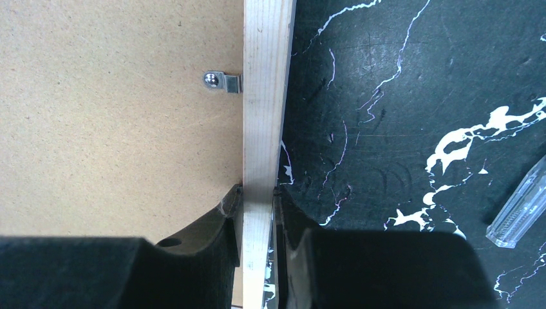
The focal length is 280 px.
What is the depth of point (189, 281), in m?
0.051
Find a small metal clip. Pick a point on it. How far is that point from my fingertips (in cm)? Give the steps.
Where the fingertips would meet: pixel (258, 190), depth ~ 14.9 cm
Small metal clip: pixel (217, 80), depth ~ 12.2 cm
Forward = object depth - fingertip depth = 12.2 - 14.9 = -2.7 cm
Right of the fingertips ~ -1.7 cm
Down from the fingertips ~ -5.1 cm
Distance = sqrt(forward**2 + right**2 + down**2) = sqrt((-2.7)**2 + (-1.7)**2 + (-5.1)**2) = 6.0 cm
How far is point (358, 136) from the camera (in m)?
0.133
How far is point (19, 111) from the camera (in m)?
0.146
